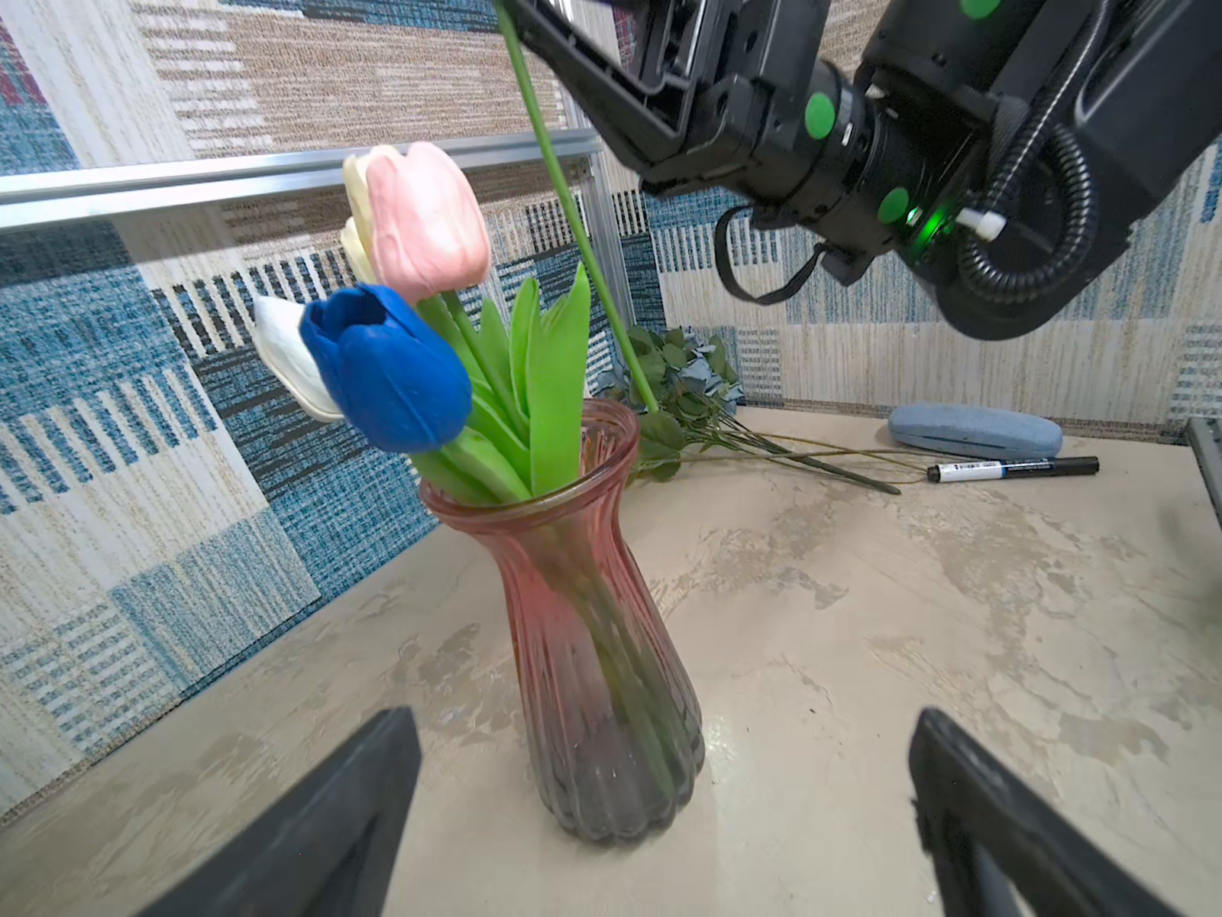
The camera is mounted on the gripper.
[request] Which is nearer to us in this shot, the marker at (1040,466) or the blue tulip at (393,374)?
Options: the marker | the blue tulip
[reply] the blue tulip
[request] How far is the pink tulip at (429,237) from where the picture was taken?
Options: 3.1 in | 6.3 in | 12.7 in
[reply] 6.3 in
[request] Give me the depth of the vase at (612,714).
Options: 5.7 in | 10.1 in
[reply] 10.1 in
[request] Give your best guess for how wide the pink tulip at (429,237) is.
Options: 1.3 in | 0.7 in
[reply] 1.3 in
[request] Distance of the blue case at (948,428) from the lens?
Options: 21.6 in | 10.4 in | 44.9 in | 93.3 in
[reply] 21.6 in
